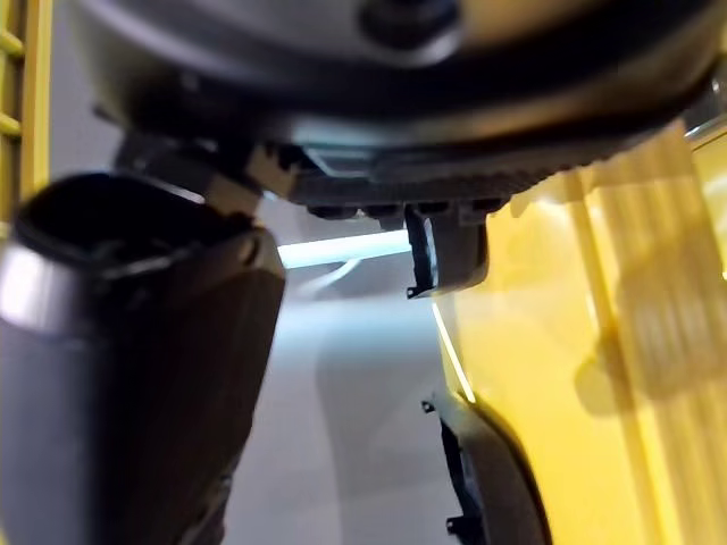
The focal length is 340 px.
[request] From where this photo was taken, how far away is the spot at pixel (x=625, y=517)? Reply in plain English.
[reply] In camera coordinates, the spot at pixel (x=625, y=517) has a depth of 12.3 centimeters.
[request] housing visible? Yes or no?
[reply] Yes.
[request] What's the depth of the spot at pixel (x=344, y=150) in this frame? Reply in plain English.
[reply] Along the camera's viewing axis, the spot at pixel (x=344, y=150) is 5.7 centimeters out.
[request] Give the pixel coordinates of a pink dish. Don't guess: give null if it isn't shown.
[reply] null
